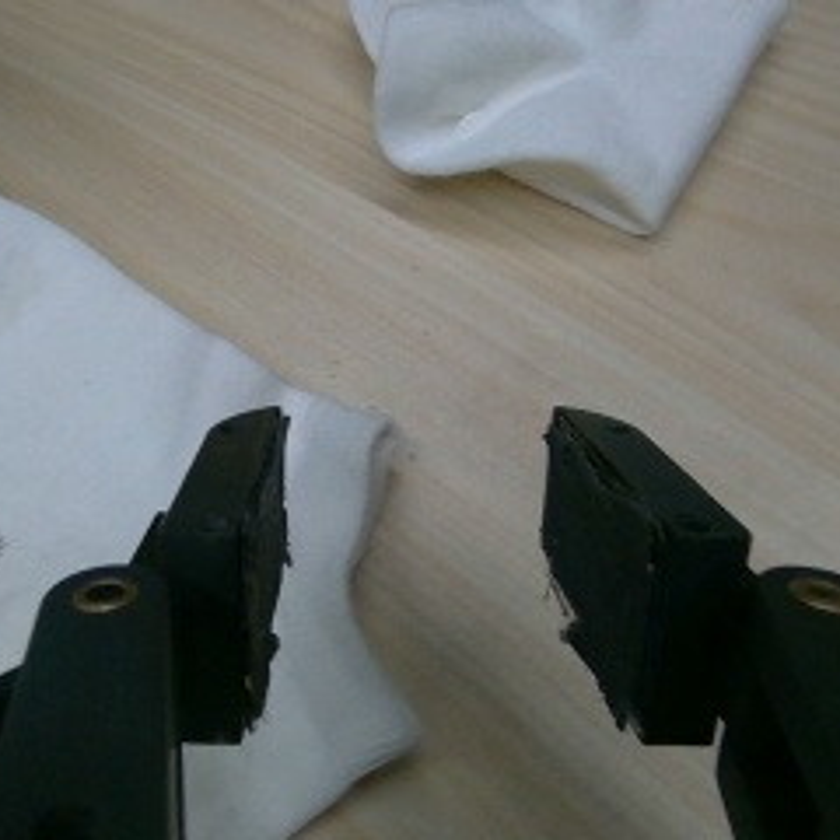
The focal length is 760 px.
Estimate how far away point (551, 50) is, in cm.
17.9
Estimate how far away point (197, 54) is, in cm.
21.9
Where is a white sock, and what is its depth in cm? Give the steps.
Position in the image: (568, 96)
Opposite edges: (376, 117), (722, 117)
Size in the image = 722 - 376 = 346 px
Actual size ≈ 8.0 cm
Depth = focal length × actual size / size in the image = 760 × 8.0 / 346 = 17.6 cm
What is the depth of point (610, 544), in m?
0.08
